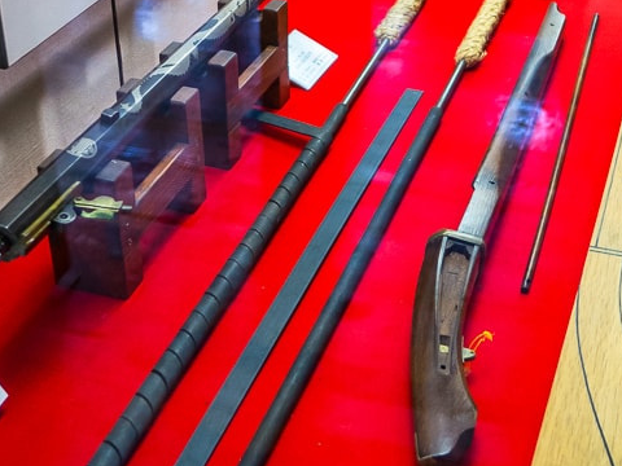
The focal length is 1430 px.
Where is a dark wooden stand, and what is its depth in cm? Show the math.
Pixel: (171, 161)
Edges: (68, 285), (285, 5)
Size in pixels = √((285 - 68)² + (285 - 5)²) = 354 px
Real size ≈ 34.2 cm
Distance = focal length · real size / size in pixels = 1430 · 34.2 / 354 = 138.2 cm
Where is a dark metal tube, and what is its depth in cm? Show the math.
Pixel: (557, 163)
Edges: (524, 294), (595, 17)
Size in pixels = √((595 - 524)² + (294 - 17)²) = 286 px
Real size ≈ 28.6 cm
Distance = focal length · real size / size in pixels = 1430 · 28.6 / 286 = 143.0 cm
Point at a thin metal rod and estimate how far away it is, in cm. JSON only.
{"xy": [175, 357], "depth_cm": 123.3}
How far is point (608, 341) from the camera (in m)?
1.27
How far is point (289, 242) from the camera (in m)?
1.41
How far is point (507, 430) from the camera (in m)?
1.21
